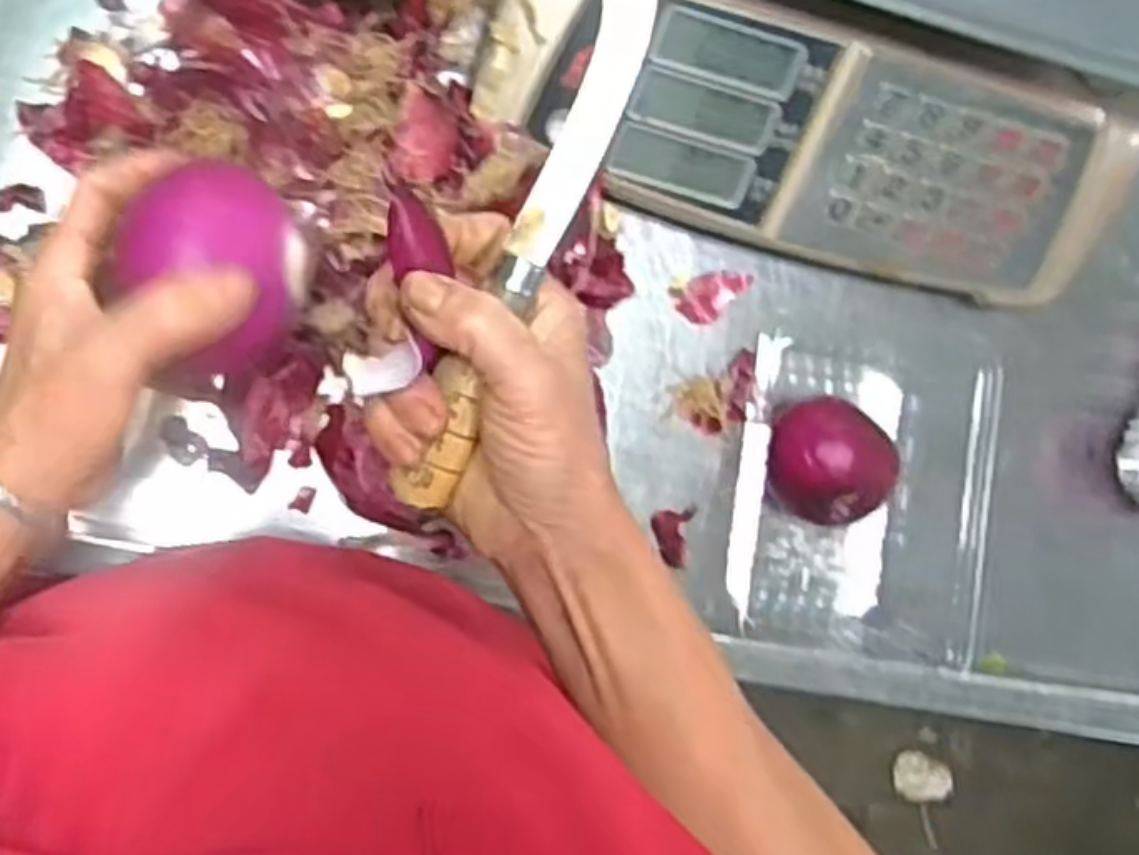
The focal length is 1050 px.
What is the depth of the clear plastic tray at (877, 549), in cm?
55.7
